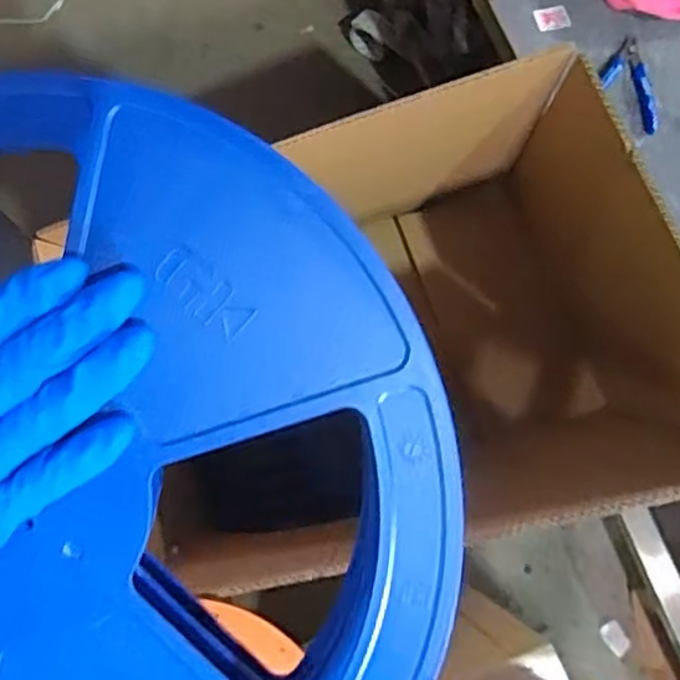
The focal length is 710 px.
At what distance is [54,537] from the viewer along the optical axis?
277 millimetres

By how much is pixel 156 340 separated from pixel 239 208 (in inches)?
2.33

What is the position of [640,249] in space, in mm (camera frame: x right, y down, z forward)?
(262, -94, 698)

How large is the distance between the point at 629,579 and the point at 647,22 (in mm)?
803

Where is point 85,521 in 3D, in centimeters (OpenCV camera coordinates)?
(-9.9, 6.6, 27.6)

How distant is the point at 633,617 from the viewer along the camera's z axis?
127.4 cm

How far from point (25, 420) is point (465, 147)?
68.1cm

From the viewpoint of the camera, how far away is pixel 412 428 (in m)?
0.28

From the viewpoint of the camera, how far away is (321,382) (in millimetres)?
279

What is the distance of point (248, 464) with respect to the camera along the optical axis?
824 mm

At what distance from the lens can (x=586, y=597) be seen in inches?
49.30

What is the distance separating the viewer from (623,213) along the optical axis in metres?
0.69

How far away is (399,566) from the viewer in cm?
29.2

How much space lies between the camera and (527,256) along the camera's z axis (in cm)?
104.6

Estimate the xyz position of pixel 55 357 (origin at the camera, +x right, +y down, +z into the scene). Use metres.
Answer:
(-0.105, 0.005, 0.251)
